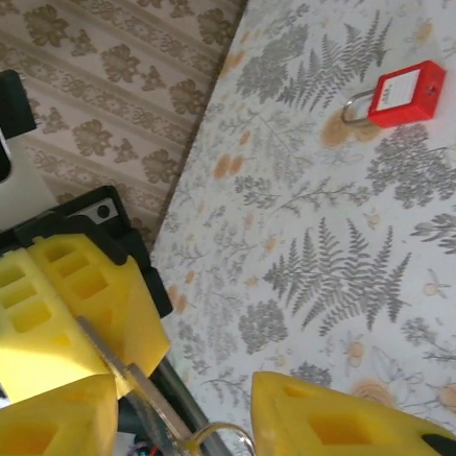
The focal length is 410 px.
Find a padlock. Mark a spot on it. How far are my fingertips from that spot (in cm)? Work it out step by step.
Where the fingertips would meet: pixel (184, 391), depth ≈ 9.3 cm
Padlock: pixel (407, 93), depth ≈ 29.8 cm
Ahead = object depth − fingertip depth = 29.8 − 9.3 = 20.5 cm
Right of the fingertips ≈ 16.8 cm
Down from the fingertips ≈ -14.1 cm
Total distance = √(ahead² + right² + down²) = √(20.5² + 16.8² + (-14.1)²) = 30.0 cm
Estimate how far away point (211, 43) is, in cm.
77.3
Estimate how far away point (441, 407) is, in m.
0.231
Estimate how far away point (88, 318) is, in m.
0.112
